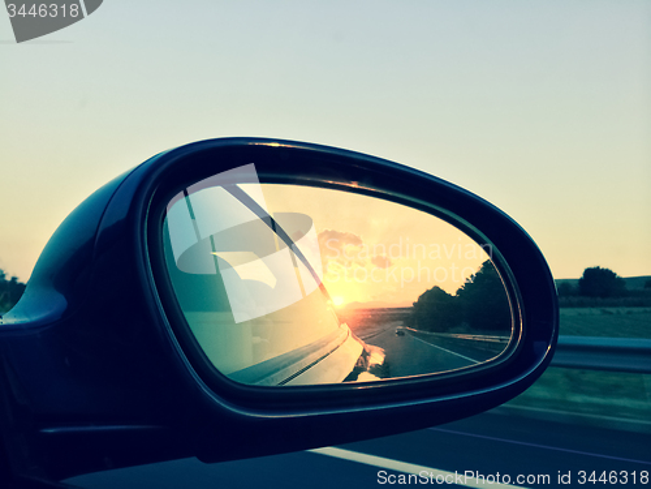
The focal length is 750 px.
Does pixel x=95, y=376 lie farther from the camera than the mirror glass at x=327, y=284? Format: JSON
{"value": false}
How far does pixel x=236, y=218 lie from the point of view of this shot in cm? A rough figure will do. Format: JSON
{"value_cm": 35}
Can you see whether pixel x=358, y=232 or pixel x=169, y=189 is farther from the camera? Format: JSON
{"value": "pixel x=358, y=232"}
Taking depth into account, what's the distance between pixel x=358, y=232 and the mirror glass at x=327, y=284 in cm? A rough figure will do. Format: JSON
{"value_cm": 3}
